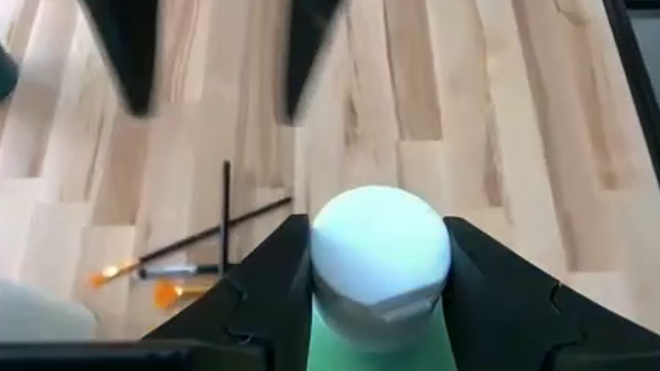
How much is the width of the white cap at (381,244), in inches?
1.0 inches

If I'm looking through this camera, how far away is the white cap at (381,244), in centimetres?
9.4 centimetres

